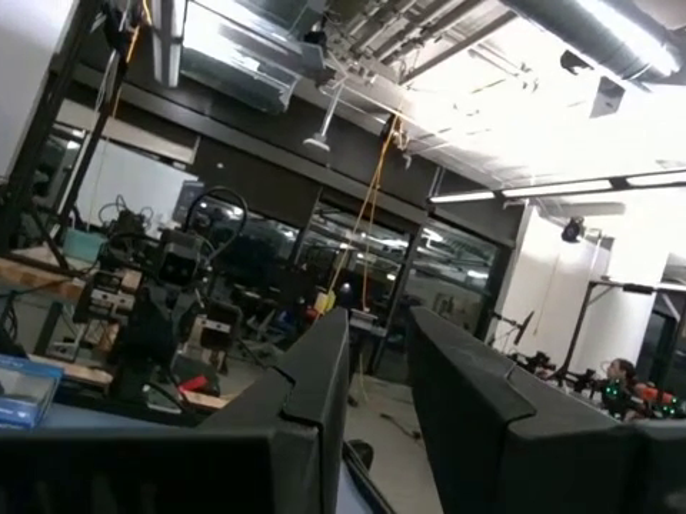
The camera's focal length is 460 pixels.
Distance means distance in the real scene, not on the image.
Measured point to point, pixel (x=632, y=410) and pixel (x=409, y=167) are 3.0 meters apart.
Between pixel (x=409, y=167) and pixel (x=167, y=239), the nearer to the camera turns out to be pixel (x=167, y=239).
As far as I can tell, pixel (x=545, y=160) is 4.0 meters from the camera.
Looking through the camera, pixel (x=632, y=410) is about 3.1 meters away.
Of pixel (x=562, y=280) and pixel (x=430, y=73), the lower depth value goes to pixel (x=430, y=73).
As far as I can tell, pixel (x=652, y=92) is 2.4 meters from the camera.
